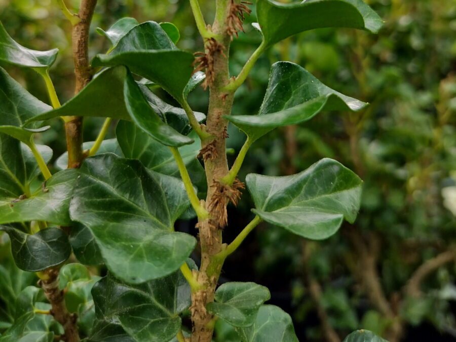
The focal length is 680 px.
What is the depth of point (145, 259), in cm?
20.9
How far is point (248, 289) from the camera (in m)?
0.259
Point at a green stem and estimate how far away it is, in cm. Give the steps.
Location: (189, 185)
Endpoints: (172, 147), (203, 220)
Size in pixels = √((203 - 172)² + (220 - 147)²) = 79 px
Real size ≈ 2.9 cm
Depth = focal length × real size / size in pixels = 680 × 2.9 / 79 = 25.0 cm
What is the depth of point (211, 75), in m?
0.230
